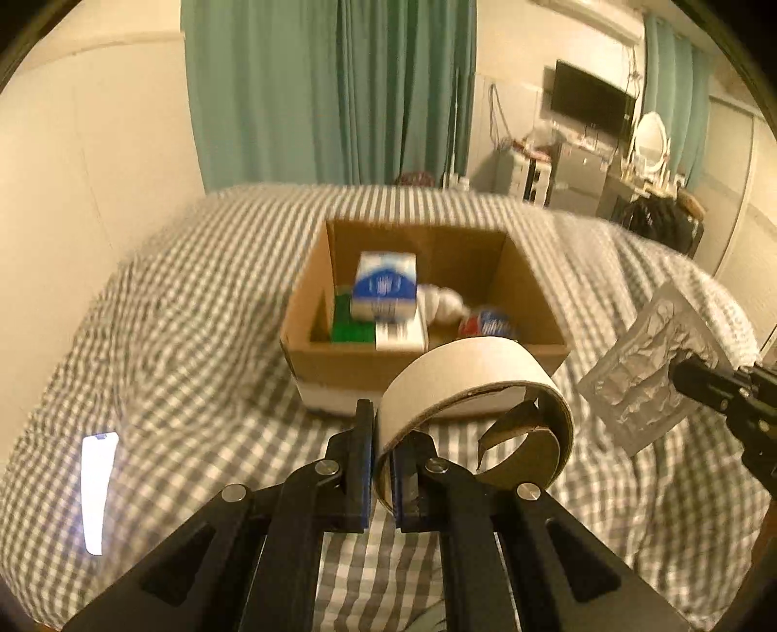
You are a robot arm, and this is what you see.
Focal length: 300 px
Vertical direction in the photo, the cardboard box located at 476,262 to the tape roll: down.
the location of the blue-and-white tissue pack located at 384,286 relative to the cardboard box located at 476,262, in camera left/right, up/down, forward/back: 11 centimeters left, 5 centimeters down and 10 centimeters back
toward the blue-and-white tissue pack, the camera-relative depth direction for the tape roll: farther
